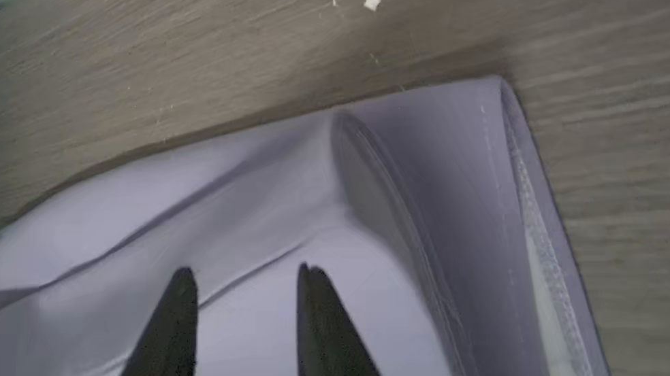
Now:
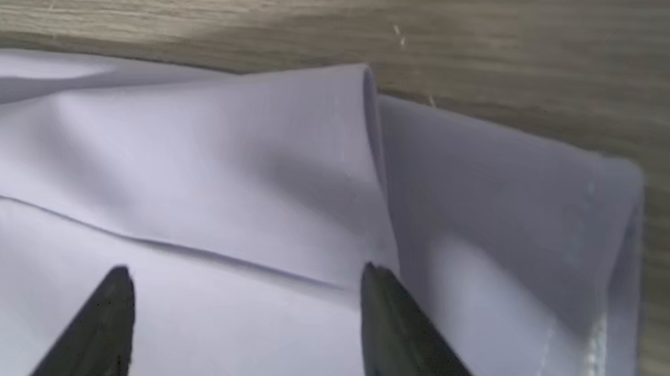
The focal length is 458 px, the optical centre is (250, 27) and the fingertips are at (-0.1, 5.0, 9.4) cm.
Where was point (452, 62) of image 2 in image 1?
[406, 61]
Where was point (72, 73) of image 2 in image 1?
[188, 160]
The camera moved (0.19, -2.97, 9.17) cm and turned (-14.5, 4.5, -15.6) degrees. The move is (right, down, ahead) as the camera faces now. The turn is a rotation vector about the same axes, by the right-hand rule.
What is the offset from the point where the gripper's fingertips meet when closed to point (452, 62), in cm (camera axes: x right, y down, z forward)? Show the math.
Match in image 1: (406, 61)
Lens distortion: small
Corrected for the turn = (406, 61) rotated by (14.5, -4.5, 15.6) degrees = (368, -18)
Disparity in x = 368 - 452 = -84 px
Pixels from centre = 368 - 250 = 118 px
Depth = (focal length * move right - pixels from centre * move ahead) / disparity = (458 * 0.19 - 118 * 9.17) / (-84) = (87.02 - 1082.06) / (-84) = -995.04 / (-84) = 11.8 cm
Right of the camera = (x - centre x) * depth / focal length = (452 - 250) * 11.8 / 458 = 5.2 cm
Down from the camera = (y - centre y) * depth / focal length = (62 - 27) * 11.8 / 458 = 0.9 cm
Offset = (right, down, depth) - fingertips = (5.2, 0.9, 11.8) - (-0.1, 5.0, 9.4) = (5.3, -4.1, 2.4) cm
Between the fingers? no
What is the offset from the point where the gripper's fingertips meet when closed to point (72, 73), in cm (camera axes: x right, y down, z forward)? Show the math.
Match in image 1: (188, 160)
Lens distortion: small
Corrected for the turn = (188, 160) rotated by (14.5, -4.5, 15.6) degrees = (136, 17)
Disparity in x = 136 - 72 = 64 px
Pixels from centre = 136 - 250 = -114 px
Depth = (focal length * move right - pixels from centre * move ahead) / disparity = (458 * 0.19 - (-114) * 9.17) / 64 = (87.02 - (-1045.38)) / 64 = 1132.4 / 64 = 17.7 cm
Right of the camera = (x - centre x) * depth / focal length = (72 - 250) * 17.7 / 458 = -6.9 cm
Down from the camera = (y - centre y) * depth / focal length = (73 - 27) * 17.7 / 458 = 1.8 cm
Offset = (right, down, depth) - fingertips = (-6.9, 1.8, 17.7) - (-0.1, 5.0, 9.4) = (-6.8, -3.2, 8.3) cm
Between the fingers? no
